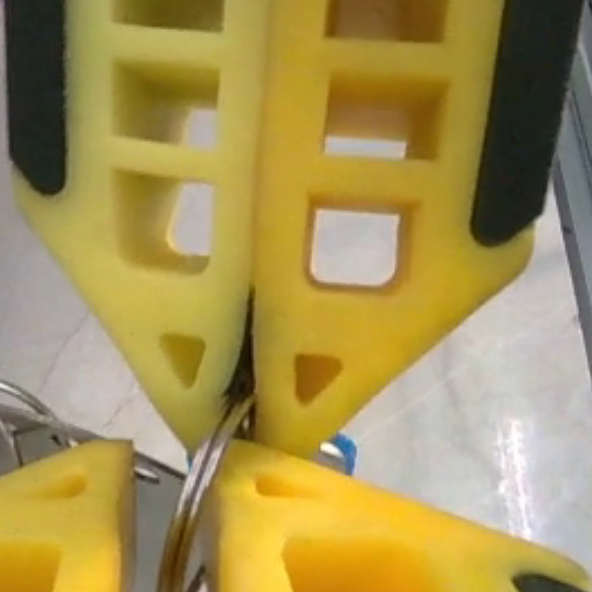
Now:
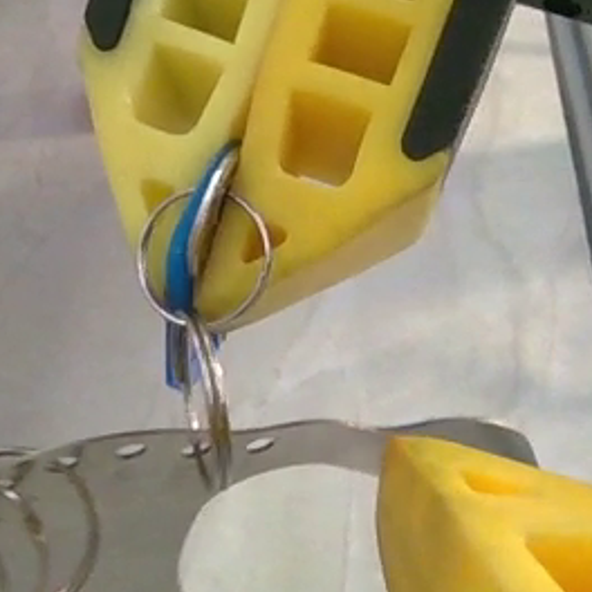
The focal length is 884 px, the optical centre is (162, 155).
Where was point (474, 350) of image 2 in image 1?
hidden
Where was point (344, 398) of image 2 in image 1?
hidden
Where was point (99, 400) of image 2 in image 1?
[38, 290]
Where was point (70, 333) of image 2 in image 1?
[1, 220]
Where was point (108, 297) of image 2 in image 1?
hidden
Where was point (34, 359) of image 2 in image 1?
out of view
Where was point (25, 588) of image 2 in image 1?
out of view
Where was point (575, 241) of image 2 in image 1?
hidden
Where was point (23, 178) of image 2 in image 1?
out of view
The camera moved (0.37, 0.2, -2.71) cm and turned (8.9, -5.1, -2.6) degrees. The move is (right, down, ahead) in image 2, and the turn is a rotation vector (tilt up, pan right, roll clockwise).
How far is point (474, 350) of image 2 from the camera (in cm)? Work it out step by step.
In image 1: hidden, so can't triangulate
Depth by eye ≈ 33.5 cm
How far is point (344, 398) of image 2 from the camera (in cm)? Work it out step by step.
In image 1: hidden, so can't triangulate
Depth by eye ≈ 32.0 cm
